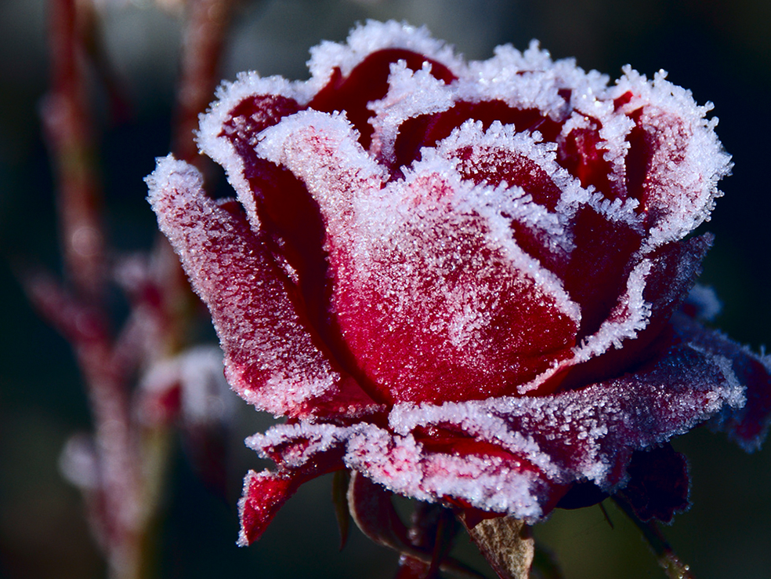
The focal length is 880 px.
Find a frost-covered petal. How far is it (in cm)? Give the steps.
Pixel: (425, 273)
Endpoints: (284, 122), (526, 382)
Apparent span = sqrt((526 - 284)^2 + (382 - 122)^2) = 355 px
Physical span ≈ 4.1 cm
Depth = focal length * physical span / apparent span = 880 * 4.1 / 355 = 10.2 cm
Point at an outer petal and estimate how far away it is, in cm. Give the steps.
Pixel: (521, 436)
Endpoints: (280, 468), (740, 403)
Apparent span = sqrt((740 - 280)^2 + (468 - 403)^2) = 465 px
Physical span ≈ 5.2 cm
Depth = focal length * physical span / apparent span = 880 * 5.2 / 465 = 9.8 cm
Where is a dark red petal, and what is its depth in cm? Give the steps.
Pixel: (244, 296)
Endpoints: (161, 159), (307, 408)
Apparent span = sqrt((307 - 161)^2 + (408 - 159)^2) = 289 px
Physical span ≈ 3.4 cm
Depth = focal length * physical span / apparent span = 880 * 3.4 / 289 = 10.4 cm
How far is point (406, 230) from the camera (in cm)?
9.8
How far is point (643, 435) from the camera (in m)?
0.100
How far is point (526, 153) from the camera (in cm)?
9.9
